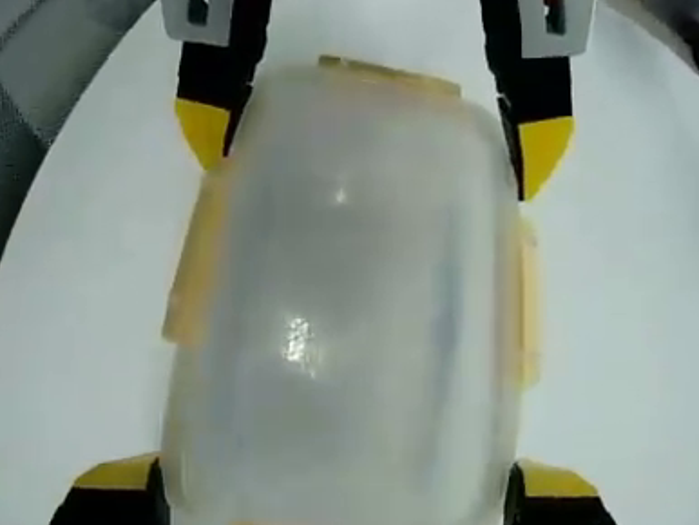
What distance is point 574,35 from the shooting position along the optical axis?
85mm

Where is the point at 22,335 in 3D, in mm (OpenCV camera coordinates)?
(-180, 36, 152)

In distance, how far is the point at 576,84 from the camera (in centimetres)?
29.5

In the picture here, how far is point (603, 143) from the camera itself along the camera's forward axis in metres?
0.270

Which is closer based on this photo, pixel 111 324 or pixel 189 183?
pixel 111 324

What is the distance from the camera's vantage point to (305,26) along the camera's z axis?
25.7cm

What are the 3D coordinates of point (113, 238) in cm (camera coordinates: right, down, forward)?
(-12.7, -1.6, 18.0)

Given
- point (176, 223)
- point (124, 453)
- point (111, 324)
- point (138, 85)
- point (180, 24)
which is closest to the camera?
point (180, 24)

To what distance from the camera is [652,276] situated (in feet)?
0.761

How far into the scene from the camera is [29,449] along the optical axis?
132 mm

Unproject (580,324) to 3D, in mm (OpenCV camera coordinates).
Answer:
(144, 35, 205)

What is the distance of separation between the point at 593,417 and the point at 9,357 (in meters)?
0.344

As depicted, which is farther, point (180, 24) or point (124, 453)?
point (124, 453)

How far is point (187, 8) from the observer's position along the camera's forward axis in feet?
0.292

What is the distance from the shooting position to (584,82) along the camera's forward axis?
30.1 centimetres

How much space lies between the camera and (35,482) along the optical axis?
0.413 ft

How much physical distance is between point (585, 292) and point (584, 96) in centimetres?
20.4

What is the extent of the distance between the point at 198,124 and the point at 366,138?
92mm

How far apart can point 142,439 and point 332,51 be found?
27.1cm

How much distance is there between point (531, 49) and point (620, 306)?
7.92 inches

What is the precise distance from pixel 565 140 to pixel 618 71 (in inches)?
14.99

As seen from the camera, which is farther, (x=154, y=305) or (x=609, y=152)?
(x=609, y=152)

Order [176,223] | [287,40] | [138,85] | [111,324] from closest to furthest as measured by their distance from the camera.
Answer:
1. [111,324]
2. [176,223]
3. [138,85]
4. [287,40]
